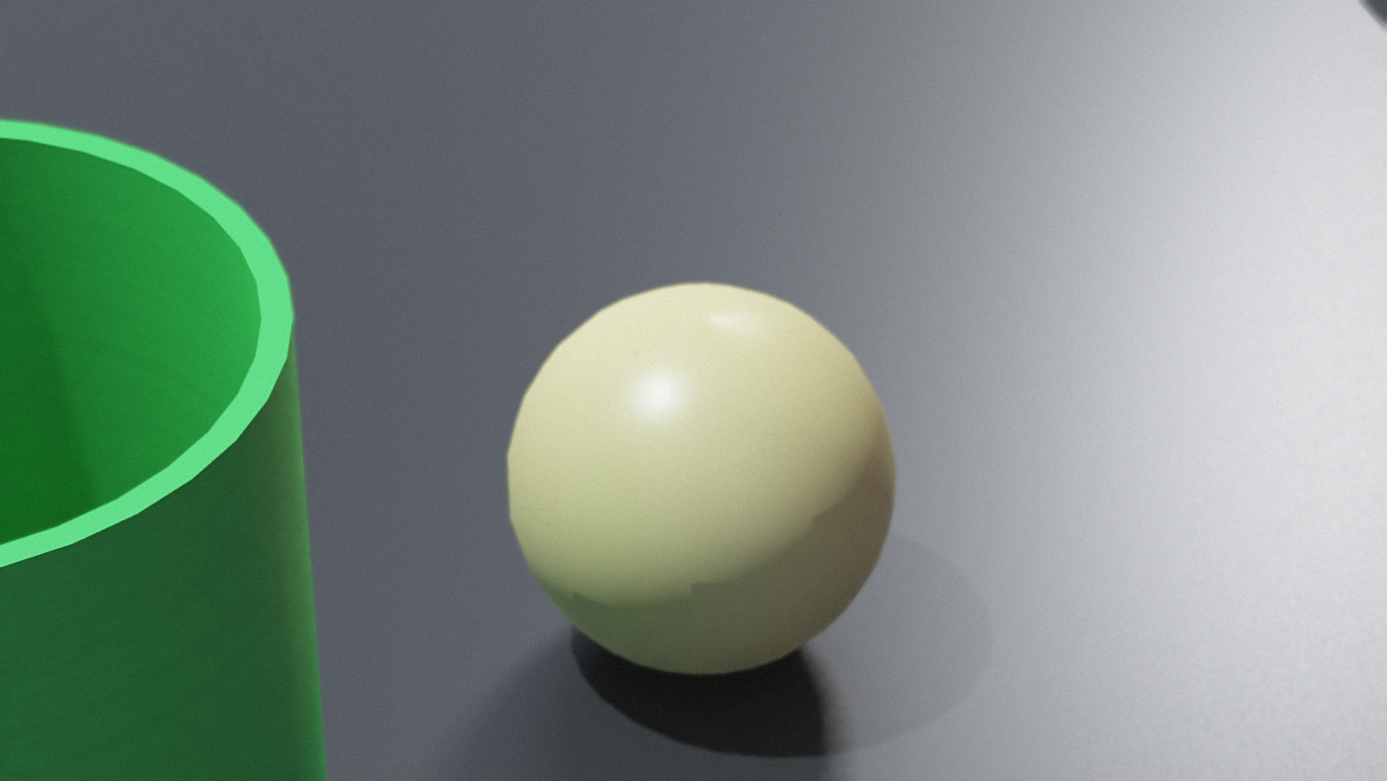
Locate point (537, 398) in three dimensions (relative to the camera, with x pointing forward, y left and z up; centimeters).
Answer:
(51.1, 1.8, -0.1)

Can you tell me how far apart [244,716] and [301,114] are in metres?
0.220

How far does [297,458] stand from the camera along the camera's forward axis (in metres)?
0.428

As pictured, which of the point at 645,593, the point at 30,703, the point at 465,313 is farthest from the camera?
the point at 465,313

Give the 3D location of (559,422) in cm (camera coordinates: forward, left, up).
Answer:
(50.5, 1.6, -0.4)

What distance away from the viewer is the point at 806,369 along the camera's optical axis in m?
0.505

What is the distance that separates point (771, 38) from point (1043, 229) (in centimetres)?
6.4

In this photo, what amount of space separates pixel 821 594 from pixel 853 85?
147 mm

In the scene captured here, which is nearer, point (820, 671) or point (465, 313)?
point (820, 671)

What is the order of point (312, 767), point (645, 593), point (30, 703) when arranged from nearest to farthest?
point (30, 703)
point (312, 767)
point (645, 593)

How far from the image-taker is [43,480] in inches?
18.76

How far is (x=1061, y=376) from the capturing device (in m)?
0.577

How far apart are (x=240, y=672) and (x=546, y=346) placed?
0.549 ft

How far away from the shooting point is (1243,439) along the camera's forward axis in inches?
22.25

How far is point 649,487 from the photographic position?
19.58 inches

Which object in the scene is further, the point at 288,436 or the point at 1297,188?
the point at 1297,188

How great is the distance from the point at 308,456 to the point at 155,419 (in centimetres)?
9.9

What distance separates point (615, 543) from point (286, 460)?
84 mm

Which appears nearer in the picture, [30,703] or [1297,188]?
[30,703]

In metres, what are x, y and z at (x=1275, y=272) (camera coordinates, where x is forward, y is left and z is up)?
(0.597, -0.080, 0.016)

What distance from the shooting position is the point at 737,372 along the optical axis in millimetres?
501

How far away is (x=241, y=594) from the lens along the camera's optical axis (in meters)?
0.417

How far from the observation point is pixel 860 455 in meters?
0.506
